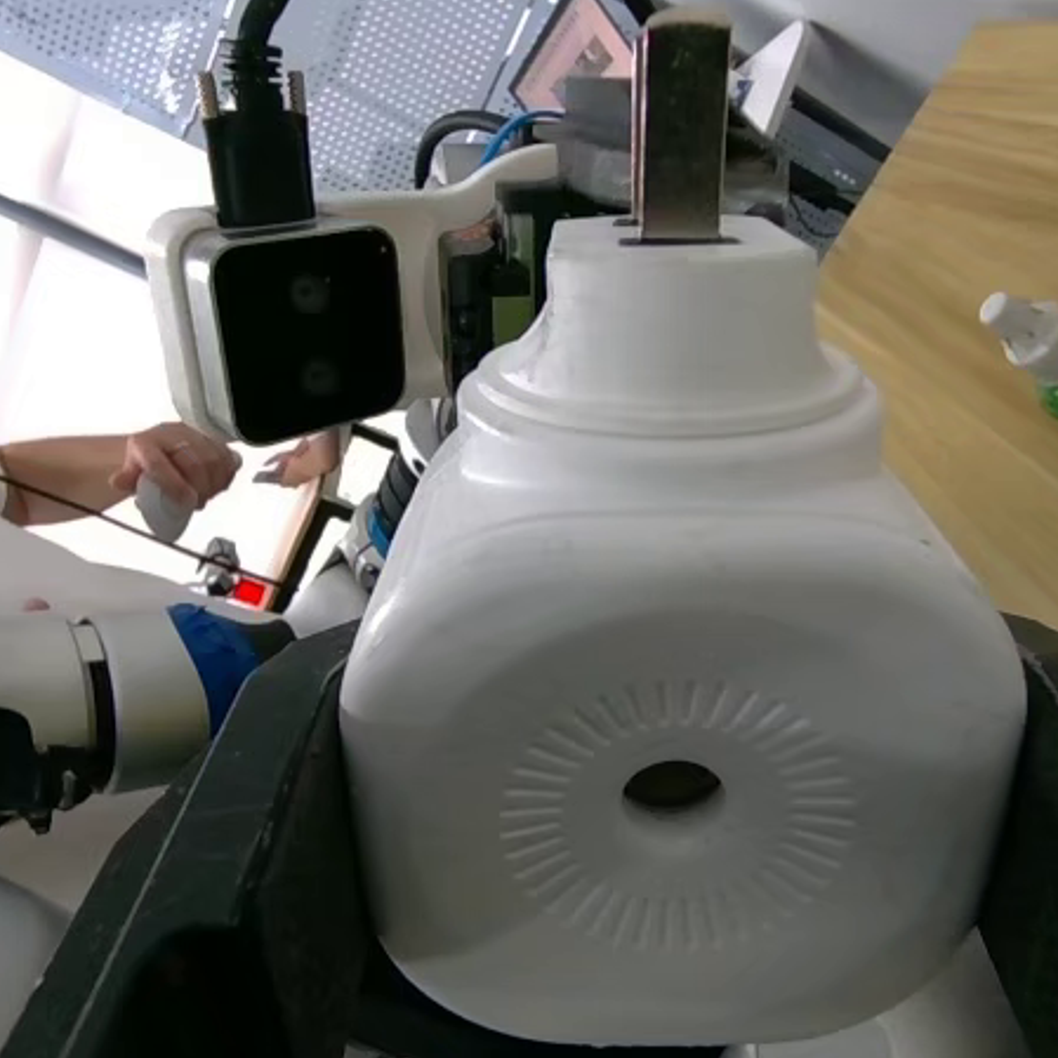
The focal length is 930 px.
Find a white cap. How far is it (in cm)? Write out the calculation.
Pixel: (1049, 340)
Edges: (1014, 364), (1057, 303)
Size in the image = √((1057 − 1014)² + (364 − 303)²) = 75 px
Real size ≈ 2.9 cm
Depth = focal length × real size ÷ size in the image = 930 × 2.9 ÷ 75 = 36.0 cm
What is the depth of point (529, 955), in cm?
8.3
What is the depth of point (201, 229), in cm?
17.8
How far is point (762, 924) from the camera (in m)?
0.081
